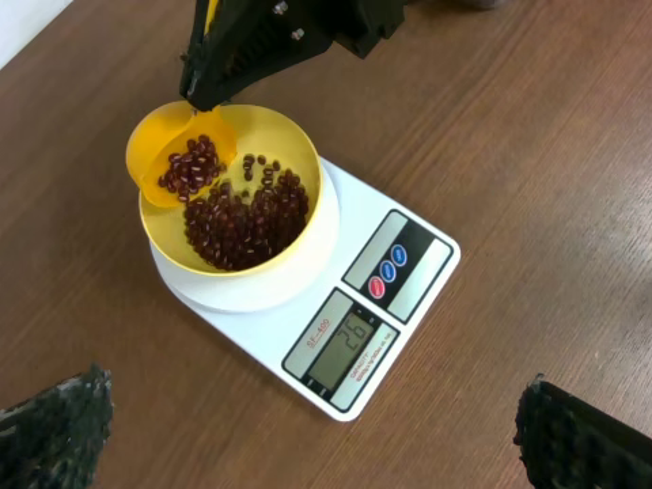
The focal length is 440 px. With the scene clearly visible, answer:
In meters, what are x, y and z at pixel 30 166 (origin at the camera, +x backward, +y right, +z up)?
(-0.403, -0.274, 0.072)

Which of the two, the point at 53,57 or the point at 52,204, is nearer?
the point at 52,204

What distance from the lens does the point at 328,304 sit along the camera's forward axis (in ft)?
1.03

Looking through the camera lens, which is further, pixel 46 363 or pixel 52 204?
pixel 52 204

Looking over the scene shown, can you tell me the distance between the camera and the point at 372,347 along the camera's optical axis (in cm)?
30.7

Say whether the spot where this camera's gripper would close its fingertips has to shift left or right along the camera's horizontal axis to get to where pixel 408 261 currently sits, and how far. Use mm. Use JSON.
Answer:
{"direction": "right", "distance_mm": 62}

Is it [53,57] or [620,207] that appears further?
[53,57]

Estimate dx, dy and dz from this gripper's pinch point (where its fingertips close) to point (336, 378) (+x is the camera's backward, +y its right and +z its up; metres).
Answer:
(-0.206, 0.009, -0.058)

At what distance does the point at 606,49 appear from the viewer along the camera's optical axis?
38.5 centimetres

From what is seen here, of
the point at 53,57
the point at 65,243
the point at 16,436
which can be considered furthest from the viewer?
the point at 53,57

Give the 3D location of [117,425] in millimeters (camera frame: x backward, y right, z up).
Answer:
(-321, -154, -134)

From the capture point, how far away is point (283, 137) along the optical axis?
1.004 feet

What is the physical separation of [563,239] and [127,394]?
350 millimetres

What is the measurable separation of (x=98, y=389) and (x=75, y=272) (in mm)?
318

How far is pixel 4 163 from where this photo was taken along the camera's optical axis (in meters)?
0.41

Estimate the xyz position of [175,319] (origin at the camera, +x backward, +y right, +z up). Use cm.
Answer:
(-34.3, -11.7, -5.9)

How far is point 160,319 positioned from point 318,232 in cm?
14.4

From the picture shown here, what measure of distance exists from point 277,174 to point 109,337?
0.18 metres

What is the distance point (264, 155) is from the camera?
328 millimetres

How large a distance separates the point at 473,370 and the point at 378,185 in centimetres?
15.9

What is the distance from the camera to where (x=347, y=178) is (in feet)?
1.13

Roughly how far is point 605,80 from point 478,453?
1.055 feet

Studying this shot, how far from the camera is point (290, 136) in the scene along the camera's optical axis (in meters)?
0.30

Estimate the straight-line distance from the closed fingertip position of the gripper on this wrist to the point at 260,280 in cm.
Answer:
21.6

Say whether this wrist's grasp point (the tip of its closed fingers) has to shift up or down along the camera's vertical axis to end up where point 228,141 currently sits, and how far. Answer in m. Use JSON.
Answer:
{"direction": "up", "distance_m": 0.097}

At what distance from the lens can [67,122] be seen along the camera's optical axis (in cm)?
41.6

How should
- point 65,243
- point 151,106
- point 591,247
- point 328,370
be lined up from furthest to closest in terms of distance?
point 151,106 > point 65,243 > point 591,247 > point 328,370
